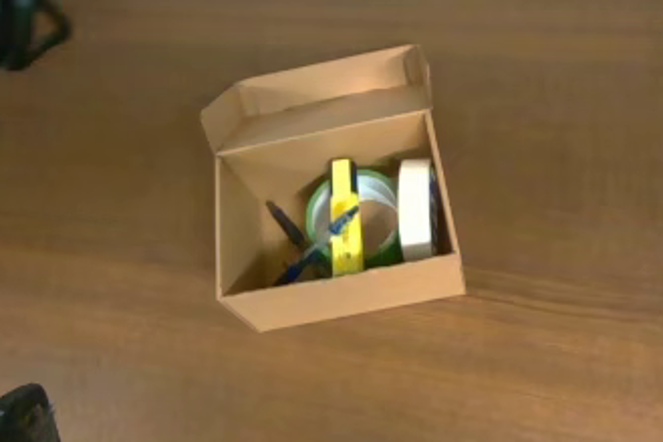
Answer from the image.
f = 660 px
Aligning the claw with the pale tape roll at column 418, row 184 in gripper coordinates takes 0.029 m to the right and 0.157 m down.
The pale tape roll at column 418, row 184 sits 0.448 m from the gripper's fingertips.
